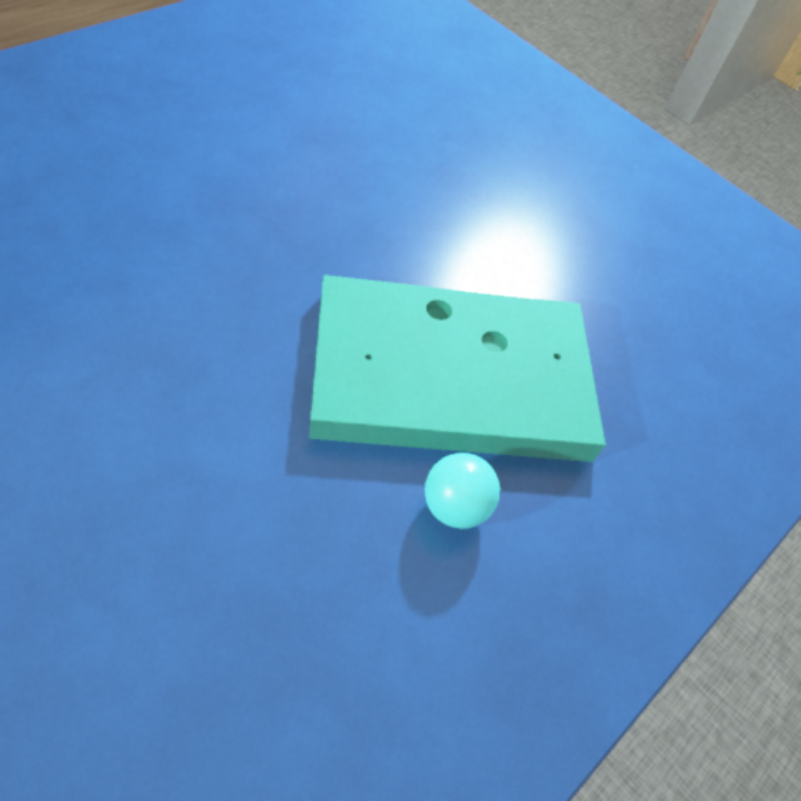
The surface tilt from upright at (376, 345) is 90°.
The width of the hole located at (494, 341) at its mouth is 0.7 inches.
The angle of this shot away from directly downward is 36°.
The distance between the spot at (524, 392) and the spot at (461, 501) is 4.0 inches.
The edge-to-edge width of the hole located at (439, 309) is 0.7 inches.
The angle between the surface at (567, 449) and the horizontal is 89°.
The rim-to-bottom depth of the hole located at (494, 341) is 0.2 inches.
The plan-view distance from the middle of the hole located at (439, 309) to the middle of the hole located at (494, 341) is 1.7 inches.
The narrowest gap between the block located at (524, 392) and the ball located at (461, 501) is 0.7 inches.
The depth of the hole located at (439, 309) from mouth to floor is 0.4 inches.
